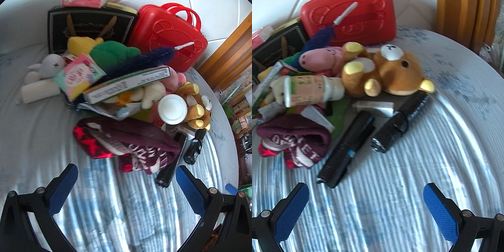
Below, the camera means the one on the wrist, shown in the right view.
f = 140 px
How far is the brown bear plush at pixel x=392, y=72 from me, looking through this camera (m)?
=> about 0.228 meters
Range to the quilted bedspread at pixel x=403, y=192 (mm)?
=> about 213 millimeters
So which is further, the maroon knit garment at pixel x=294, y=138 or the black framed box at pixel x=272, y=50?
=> the black framed box
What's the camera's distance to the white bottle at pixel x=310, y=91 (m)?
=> about 0.198 meters
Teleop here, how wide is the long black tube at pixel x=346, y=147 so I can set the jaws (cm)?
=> about 3.6 centimeters
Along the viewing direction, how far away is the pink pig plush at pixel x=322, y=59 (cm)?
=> about 23.5 centimeters
